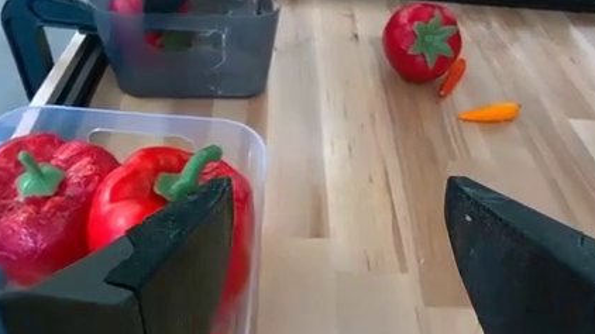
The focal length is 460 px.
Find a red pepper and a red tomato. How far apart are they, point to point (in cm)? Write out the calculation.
Red pepper: pixel (26, 203), depth ≈ 20.1 cm
Red tomato: pixel (420, 34), depth ≈ 37.8 cm
Difference across the image ≈ 24.6 cm
Depth difference = 37.8 - 20.1 = 17.7 cm
Straight-line distance = sqrt(difference across the image^2 + depth difference^2) = sqrt(24.6^2 + 17.7^2) = 30.3 cm
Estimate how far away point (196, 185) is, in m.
0.204
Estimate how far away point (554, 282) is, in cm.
6.7
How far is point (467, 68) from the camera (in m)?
0.445
